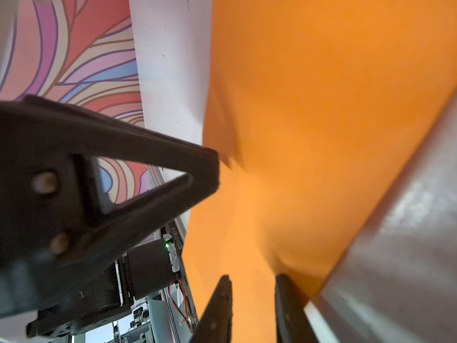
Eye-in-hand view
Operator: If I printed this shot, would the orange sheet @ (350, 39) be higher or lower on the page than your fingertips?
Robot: higher
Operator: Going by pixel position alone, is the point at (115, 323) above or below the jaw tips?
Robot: below
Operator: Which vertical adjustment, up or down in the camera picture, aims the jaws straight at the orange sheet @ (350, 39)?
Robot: up
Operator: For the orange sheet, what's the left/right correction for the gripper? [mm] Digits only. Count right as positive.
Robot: +22
